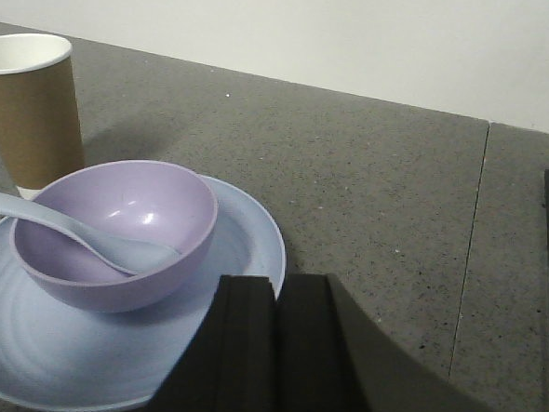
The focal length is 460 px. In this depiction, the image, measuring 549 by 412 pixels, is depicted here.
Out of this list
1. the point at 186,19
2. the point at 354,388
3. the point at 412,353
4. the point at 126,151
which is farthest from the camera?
the point at 186,19

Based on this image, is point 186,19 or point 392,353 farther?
point 186,19

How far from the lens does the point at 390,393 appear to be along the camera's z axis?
7.0cm

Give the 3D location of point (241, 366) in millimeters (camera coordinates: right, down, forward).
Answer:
(-6, 27, 80)

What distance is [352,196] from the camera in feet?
1.463

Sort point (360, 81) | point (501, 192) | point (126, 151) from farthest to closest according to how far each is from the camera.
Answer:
point (360, 81) → point (126, 151) → point (501, 192)

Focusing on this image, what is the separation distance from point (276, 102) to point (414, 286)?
34.1 centimetres

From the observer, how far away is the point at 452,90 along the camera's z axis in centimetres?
58.6

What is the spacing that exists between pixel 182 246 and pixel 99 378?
0.116 metres

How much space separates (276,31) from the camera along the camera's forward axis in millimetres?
640

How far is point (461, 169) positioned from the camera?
491 millimetres

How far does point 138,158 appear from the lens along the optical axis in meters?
0.491

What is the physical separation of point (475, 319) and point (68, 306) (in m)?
0.283

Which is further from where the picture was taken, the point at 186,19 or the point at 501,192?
the point at 186,19

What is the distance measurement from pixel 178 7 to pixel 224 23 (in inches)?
3.18

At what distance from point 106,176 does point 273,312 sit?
0.305 metres

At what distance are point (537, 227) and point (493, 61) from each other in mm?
233

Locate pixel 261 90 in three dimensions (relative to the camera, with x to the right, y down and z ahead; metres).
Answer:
(-0.019, -0.163, 0.643)

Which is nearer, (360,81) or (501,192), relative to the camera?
(501,192)

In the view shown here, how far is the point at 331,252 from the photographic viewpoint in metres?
0.382

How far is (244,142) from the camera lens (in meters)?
0.523

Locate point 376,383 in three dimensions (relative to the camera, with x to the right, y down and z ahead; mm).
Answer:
(16, 27, 72)

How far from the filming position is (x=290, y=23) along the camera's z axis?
0.626 metres
